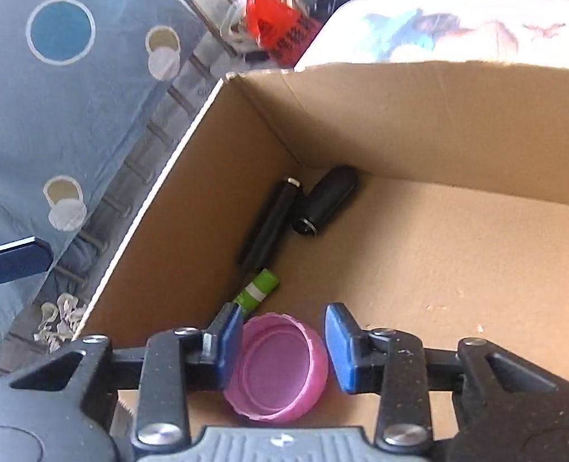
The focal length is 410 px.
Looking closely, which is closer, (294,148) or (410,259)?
(410,259)

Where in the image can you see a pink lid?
(276, 370)

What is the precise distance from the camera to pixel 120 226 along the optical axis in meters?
1.411

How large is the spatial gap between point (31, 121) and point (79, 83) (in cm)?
19.4

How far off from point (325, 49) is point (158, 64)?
41.87 inches

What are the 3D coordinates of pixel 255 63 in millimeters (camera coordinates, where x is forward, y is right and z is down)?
(1495, -111, -640)

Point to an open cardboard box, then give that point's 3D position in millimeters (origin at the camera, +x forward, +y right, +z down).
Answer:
(499, 126), at (212, 124, -60)

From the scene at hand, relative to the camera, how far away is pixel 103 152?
1273 millimetres

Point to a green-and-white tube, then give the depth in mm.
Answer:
[255,290], 317 mm

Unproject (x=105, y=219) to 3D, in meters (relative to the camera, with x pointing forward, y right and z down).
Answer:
(1.398, -0.641, -0.038)

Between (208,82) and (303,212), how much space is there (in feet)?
4.490

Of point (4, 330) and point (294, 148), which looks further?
point (4, 330)

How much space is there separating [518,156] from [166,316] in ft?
0.853

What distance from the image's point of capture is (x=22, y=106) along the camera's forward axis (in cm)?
102.7

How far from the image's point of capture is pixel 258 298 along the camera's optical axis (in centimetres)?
31.7

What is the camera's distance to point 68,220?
1.242 metres

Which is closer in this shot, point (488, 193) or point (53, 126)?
point (488, 193)

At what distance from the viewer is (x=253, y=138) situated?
1.032 ft

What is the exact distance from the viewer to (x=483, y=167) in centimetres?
25.3

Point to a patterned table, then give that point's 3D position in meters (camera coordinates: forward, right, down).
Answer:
(443, 25), at (0.377, 0.168, -0.215)

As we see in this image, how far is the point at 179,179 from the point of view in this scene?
27.4 centimetres
